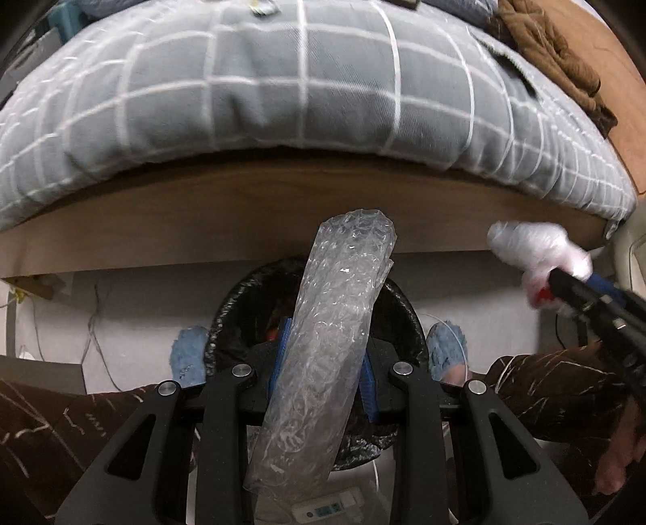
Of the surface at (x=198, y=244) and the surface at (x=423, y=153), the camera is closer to the surface at (x=423, y=153).
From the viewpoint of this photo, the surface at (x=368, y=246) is 4.5 in away.
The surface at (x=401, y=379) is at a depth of 2.8 in.
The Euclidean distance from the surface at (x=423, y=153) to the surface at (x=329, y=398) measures 5.3 in.
